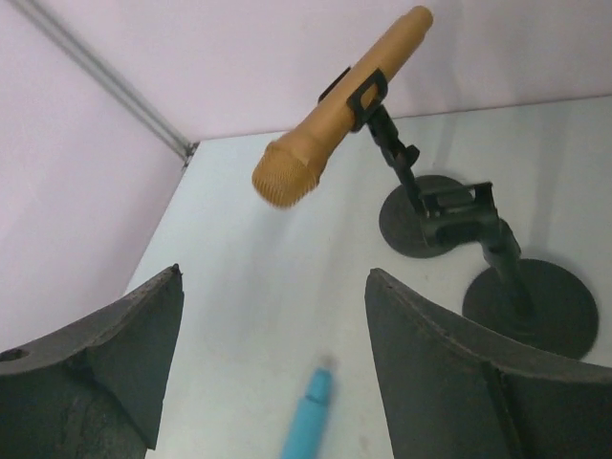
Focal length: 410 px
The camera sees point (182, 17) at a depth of fifty-eight centimetres.
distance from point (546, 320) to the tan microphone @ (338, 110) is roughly twenty-seven centimetres
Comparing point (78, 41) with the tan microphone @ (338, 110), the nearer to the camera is the tan microphone @ (338, 110).
